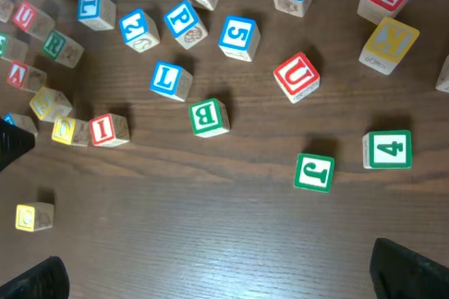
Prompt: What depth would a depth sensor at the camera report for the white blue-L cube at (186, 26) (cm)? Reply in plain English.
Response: That's 29.9 cm.

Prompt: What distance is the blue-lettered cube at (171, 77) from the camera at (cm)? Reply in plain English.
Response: Maybe 30.3 cm.

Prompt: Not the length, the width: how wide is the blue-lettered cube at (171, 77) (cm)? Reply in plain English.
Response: Roughly 4.0 cm.

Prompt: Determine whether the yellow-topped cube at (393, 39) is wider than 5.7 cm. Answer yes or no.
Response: no

